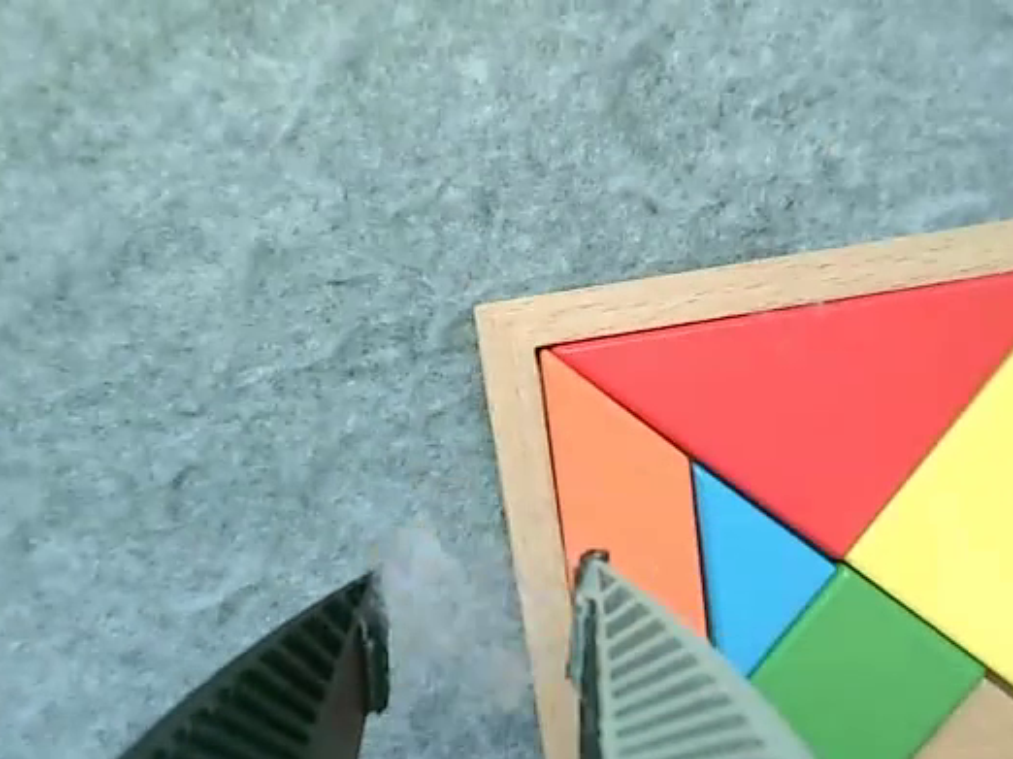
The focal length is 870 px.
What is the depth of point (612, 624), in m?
0.12
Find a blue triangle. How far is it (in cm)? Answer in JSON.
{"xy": [761, 571], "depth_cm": 16.7}
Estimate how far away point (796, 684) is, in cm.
17.0
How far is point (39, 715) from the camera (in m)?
0.18
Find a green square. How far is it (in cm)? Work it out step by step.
Location: (860, 678)
Opposite edges: (791, 628), (928, 737)
Size in pixels = √((928 − 791)² + (737 − 628)²) = 175 px
True size ≈ 3.5 cm
Distance from the camera = focal length × true size ÷ size in pixels = 870 × 3.5 ÷ 175 = 17.4 cm
